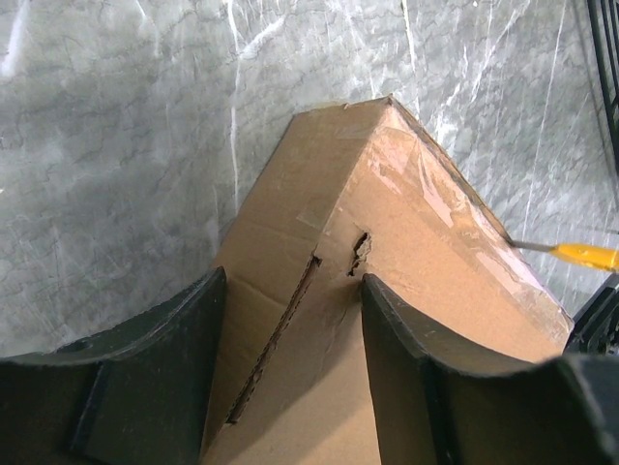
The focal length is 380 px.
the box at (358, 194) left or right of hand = right
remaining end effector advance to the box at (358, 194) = 1.3 centimetres
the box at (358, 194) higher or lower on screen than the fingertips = higher
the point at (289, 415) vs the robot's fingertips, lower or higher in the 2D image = lower
